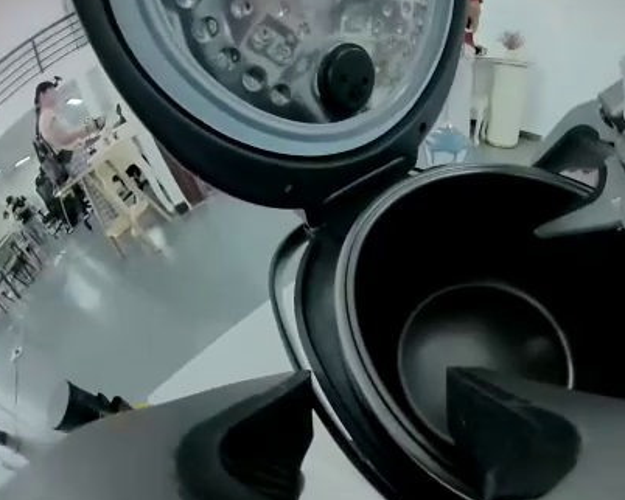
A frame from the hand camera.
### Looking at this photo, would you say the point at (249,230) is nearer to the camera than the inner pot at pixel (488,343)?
no

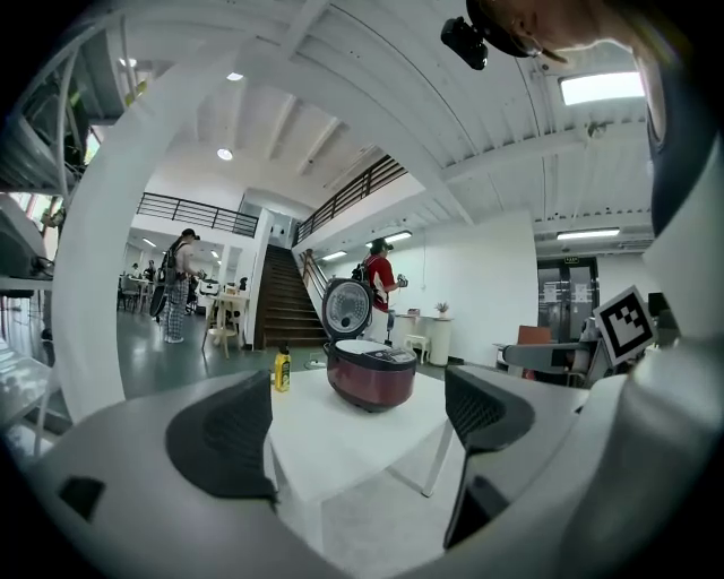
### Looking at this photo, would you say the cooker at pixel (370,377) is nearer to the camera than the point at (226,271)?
yes

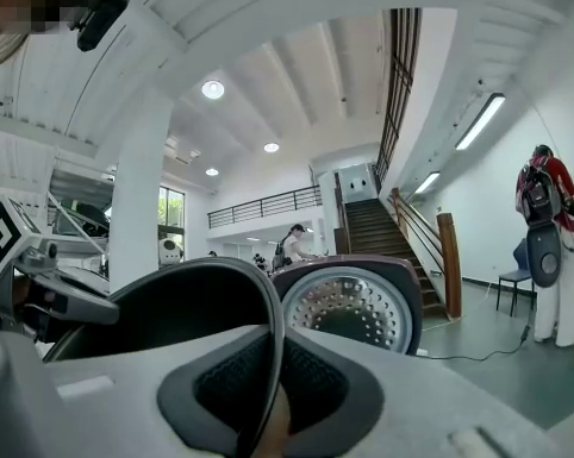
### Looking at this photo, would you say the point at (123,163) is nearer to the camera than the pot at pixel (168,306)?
no

